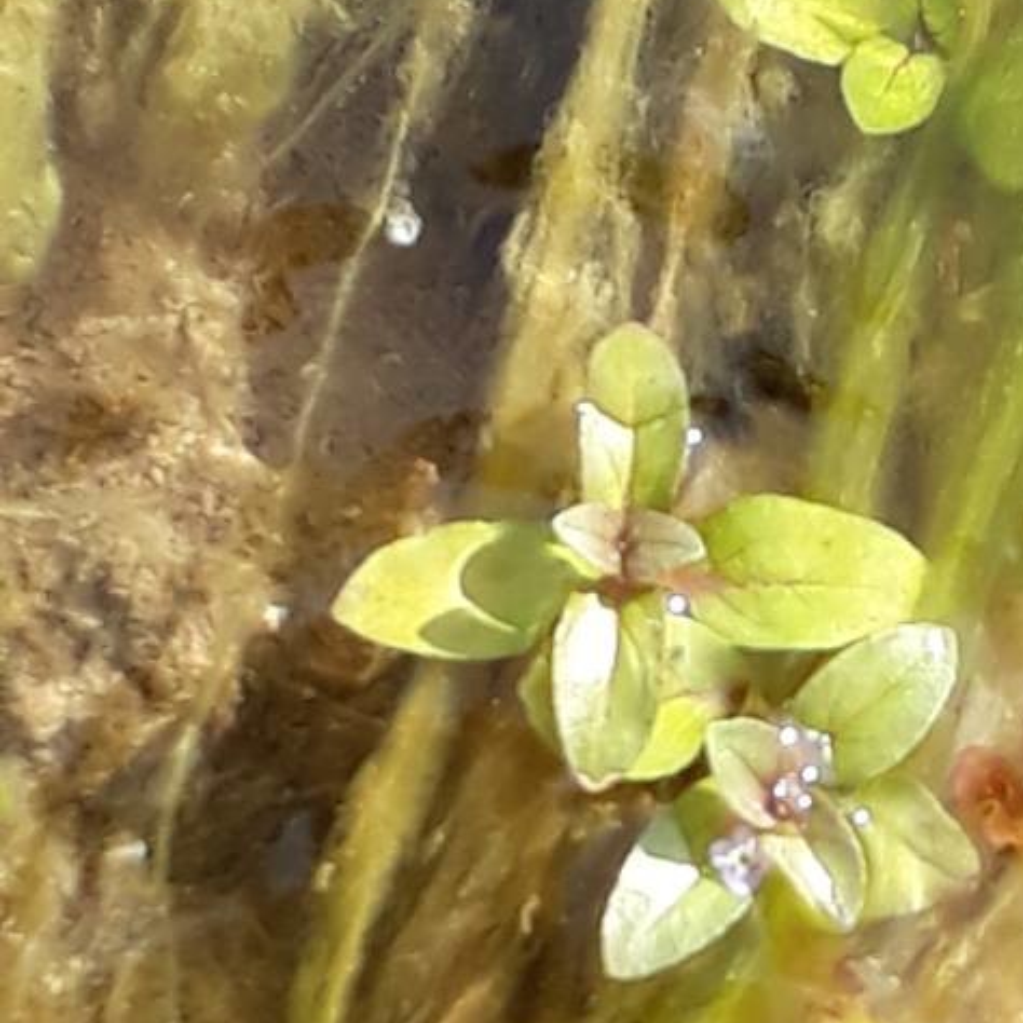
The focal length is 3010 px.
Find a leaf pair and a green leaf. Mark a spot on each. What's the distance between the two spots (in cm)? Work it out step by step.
Leaf pair: at (801, 814), depth: about 17.0 cm
Green leaf: at (458, 592), depth: about 16.9 cm
Gap across the image: about 2.3 cm
Depth gap = 17.0 - 16.9 = 0.1 cm
Distance = sqrt(gap across the image^2 + depth gap^2) = sqrt(2.3^2 + 0.1^2) = 2.3 cm
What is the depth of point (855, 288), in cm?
18.3
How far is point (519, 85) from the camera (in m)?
0.18
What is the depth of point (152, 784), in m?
0.17
